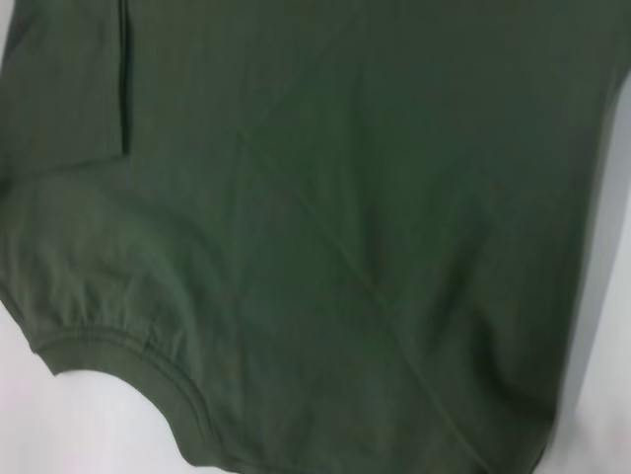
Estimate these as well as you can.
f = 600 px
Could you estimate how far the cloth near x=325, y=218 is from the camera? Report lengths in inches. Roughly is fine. 11 inches.
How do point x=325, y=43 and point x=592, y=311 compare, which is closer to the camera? Point x=592, y=311.
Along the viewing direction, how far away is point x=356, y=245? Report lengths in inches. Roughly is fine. 11 inches.
